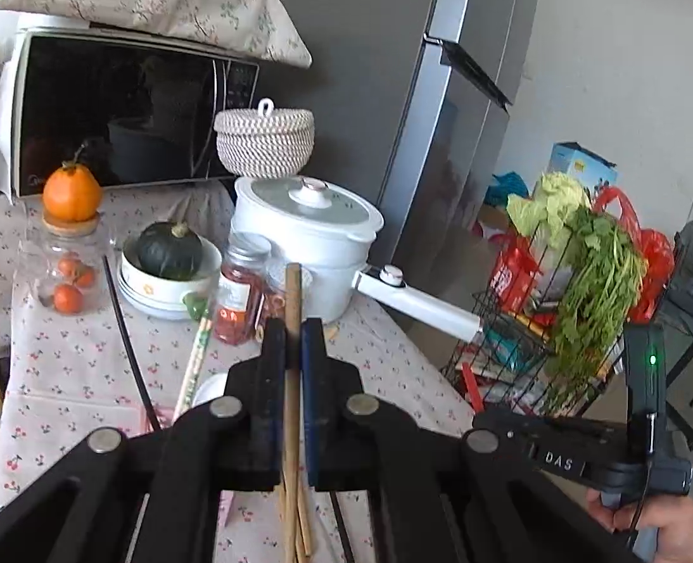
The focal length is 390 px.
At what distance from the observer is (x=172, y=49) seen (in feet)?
1.608

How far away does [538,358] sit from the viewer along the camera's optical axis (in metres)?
0.607

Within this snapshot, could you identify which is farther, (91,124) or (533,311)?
(533,311)

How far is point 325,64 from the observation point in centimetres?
77.3

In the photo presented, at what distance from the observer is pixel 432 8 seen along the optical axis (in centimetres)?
61.8

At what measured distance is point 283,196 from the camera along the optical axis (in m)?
0.569

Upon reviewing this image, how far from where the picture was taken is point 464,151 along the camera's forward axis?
0.945 meters

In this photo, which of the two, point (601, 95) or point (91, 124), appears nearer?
point (91, 124)

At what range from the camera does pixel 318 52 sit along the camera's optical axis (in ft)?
2.531

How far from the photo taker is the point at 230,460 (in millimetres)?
72

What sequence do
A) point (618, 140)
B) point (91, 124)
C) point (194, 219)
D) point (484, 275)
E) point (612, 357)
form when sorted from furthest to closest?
point (618, 140) > point (484, 275) > point (194, 219) > point (612, 357) > point (91, 124)

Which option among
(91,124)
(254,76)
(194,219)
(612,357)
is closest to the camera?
(91,124)

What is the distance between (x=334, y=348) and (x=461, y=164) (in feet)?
2.146

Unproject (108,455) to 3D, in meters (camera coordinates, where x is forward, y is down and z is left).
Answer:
(0.062, 0.037, 0.045)

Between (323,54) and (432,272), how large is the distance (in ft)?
2.488

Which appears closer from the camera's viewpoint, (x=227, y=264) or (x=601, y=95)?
(x=227, y=264)

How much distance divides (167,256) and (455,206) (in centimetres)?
86.9

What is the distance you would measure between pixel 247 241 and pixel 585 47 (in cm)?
302.1

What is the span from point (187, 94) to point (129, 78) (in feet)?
0.396

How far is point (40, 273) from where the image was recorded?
0.382m

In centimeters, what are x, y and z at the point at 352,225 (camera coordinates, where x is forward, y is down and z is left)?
(53.7, -7.7, -0.9)

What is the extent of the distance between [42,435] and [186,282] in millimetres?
268

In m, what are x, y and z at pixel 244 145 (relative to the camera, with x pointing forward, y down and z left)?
(0.551, -0.206, 0.152)
